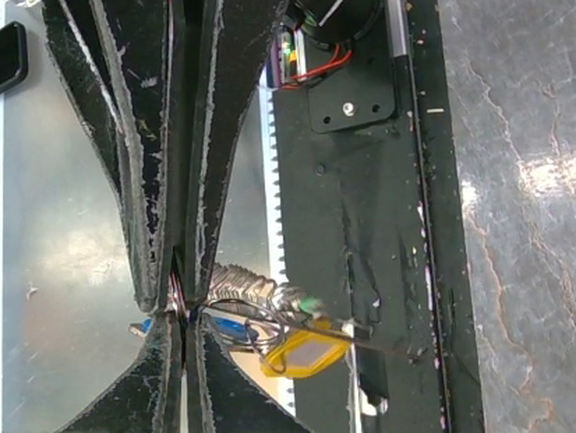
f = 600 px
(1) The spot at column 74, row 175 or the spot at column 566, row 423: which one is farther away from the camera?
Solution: spot at column 74, row 175
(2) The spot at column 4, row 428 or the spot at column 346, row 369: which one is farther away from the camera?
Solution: spot at column 4, row 428
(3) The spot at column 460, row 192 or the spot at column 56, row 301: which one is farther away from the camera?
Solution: spot at column 56, row 301
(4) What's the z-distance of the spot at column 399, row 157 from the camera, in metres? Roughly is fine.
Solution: 0.49
